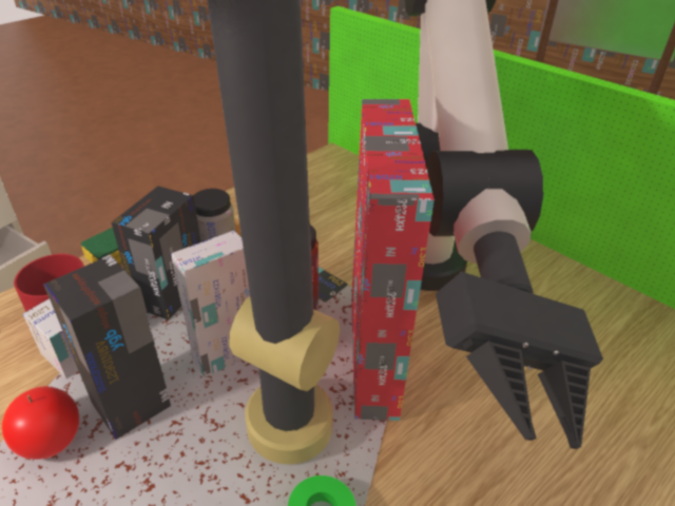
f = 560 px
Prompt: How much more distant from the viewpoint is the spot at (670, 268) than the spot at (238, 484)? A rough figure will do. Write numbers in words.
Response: two hundred fifteen millimetres

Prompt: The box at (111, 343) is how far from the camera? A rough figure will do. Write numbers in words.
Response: five hundred sixty millimetres

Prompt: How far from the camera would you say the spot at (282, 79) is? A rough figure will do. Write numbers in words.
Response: three hundred sixty-one millimetres

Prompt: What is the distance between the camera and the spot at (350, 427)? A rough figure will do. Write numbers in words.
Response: six hundred sixty millimetres

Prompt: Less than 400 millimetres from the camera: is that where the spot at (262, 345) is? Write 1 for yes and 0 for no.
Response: 0

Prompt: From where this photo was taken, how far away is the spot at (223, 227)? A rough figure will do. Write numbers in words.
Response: eight hundred seventeen millimetres

